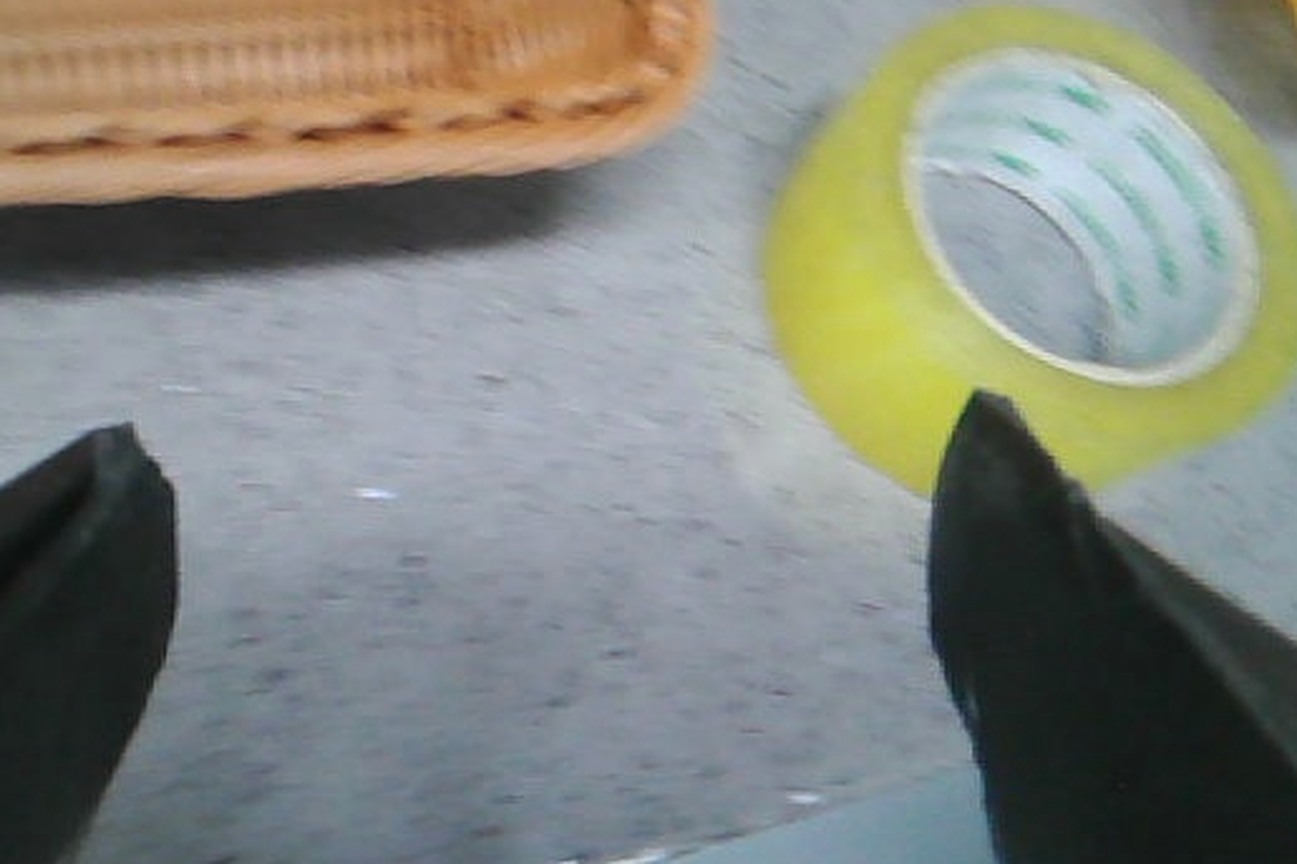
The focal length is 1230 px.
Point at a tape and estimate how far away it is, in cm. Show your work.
Position in the image: (1046, 107)
Edge pixels: (858, 450), (1214, 94)
Size in the image = √((1214 - 858)² + (450 - 94)²) = 503 px
Actual size ≈ 11.7 cm
Depth = focal length · actual size / size in the image = 1230 · 11.7 / 503 = 28.6 cm
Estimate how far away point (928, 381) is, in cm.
24.6
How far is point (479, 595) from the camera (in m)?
0.24
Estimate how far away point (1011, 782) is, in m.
0.09
